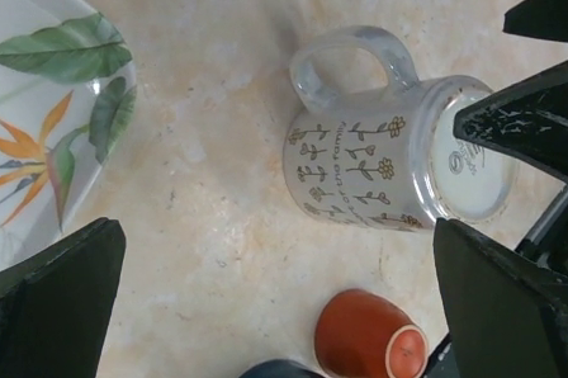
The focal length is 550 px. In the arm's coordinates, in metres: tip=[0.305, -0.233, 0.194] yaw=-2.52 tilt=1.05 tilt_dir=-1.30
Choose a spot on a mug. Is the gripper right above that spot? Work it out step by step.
Mug: pixel (380, 169)
Spot straight below the gripper: (109, 221)
Error right in the image: about 0.116 m
Error up in the image: about 0.029 m
Image right, in the arm's axes = (cos(yaw), sin(yaw)) = (cos(-2.52), sin(-2.52)) = (-0.813, -0.582)
Image up, in the arm's axes = (-sin(yaw), cos(yaw)) = (0.582, -0.813)
Move = error right * image right + error up * image up = 0.116 * (-0.813, -0.582) + 0.029 * (0.582, -0.813) = (-0.077, -0.091) m
Goal = tip + move = (0.305, -0.233) + (-0.077, -0.091) = (0.228, -0.324) m
Distance to move = sqrt((-0.077)^2 + (-0.091)^2) = 0.119 m
Lined up (within 0.02 m)? 0.119 >= 0.02, so no
